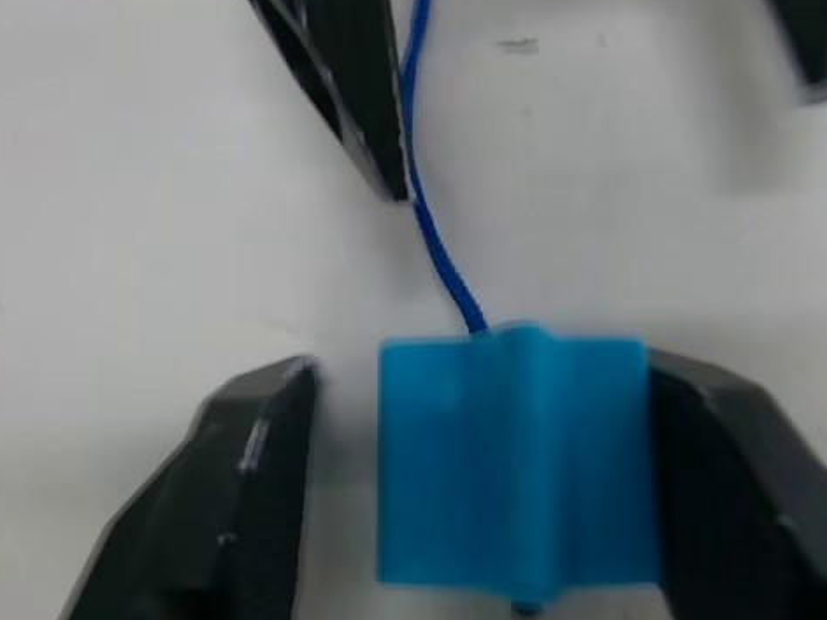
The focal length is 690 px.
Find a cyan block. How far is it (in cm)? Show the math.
Pixel: (517, 485)
Edge pixels: (519, 325), (519, 603)
Span in the image = 603 - 325 = 278 px
Real span ≈ 3.2 cm
Depth = focal length * real span / span in the image = 690 * 3.2 / 278 = 7.9 cm
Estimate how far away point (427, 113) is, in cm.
10.9
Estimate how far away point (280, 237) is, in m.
0.107
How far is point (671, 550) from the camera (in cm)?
8.1
